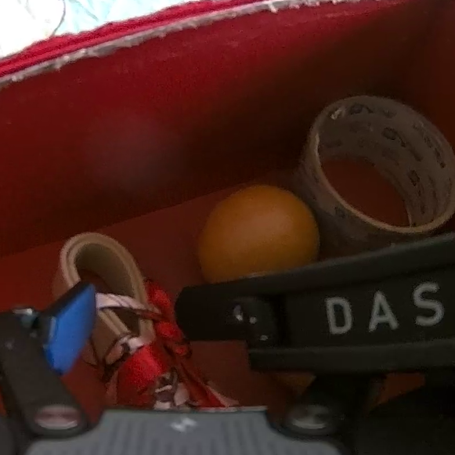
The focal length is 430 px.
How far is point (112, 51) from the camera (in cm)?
13.6
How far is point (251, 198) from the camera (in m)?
0.190
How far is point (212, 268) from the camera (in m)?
0.189
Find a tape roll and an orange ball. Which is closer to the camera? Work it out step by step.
Tape roll: at (381, 132), depth ≈ 22.9 cm
Orange ball: at (262, 228), depth ≈ 18.3 cm
Comparison: 18.3 < 22.9
Closer to the camera: orange ball
